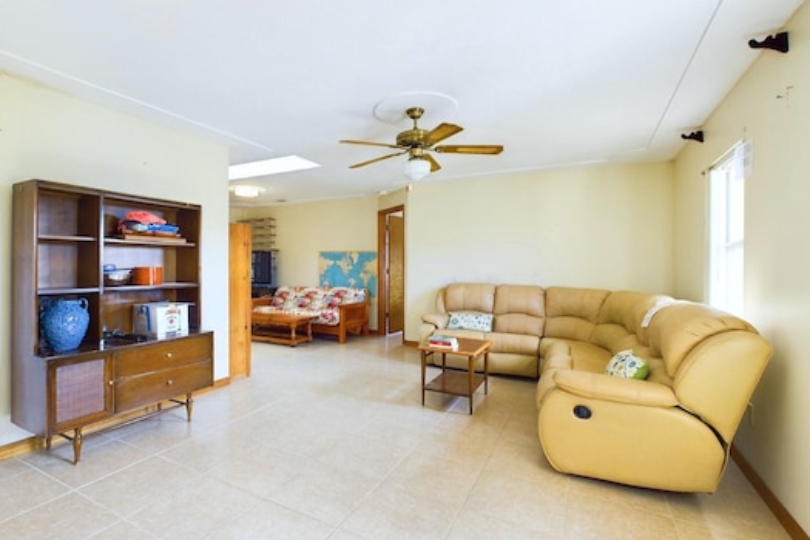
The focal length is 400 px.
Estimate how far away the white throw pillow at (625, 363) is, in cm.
272.1
